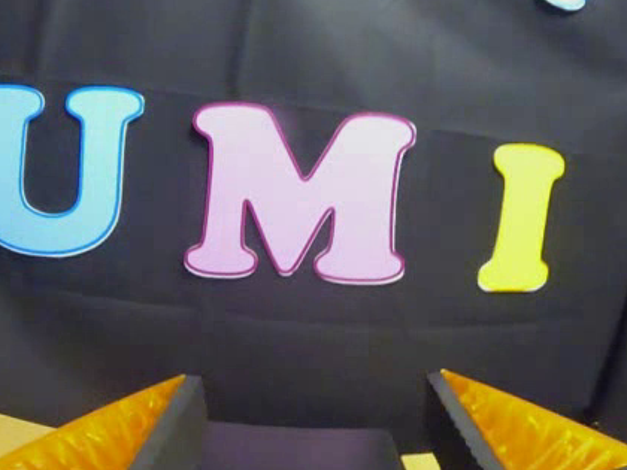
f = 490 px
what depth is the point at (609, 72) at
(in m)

It's roughly 0.866 m from the lens.

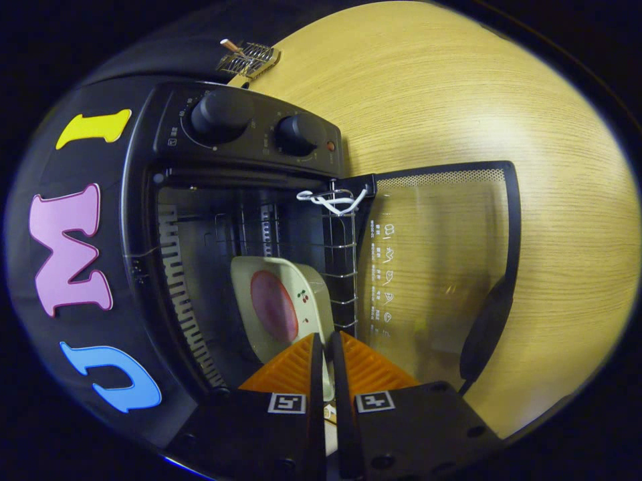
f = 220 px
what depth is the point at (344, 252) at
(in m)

It's roughly 0.171 m from the lens.

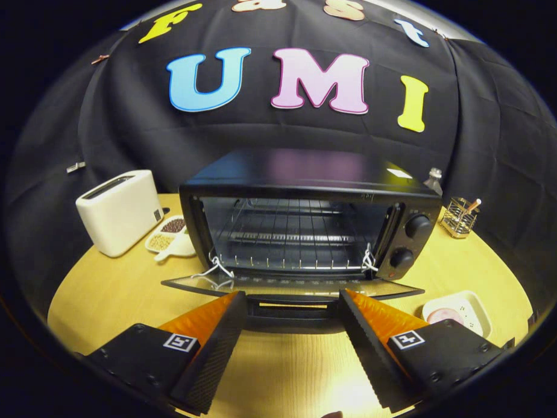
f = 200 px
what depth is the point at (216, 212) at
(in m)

It's roughly 0.270 m from the lens.

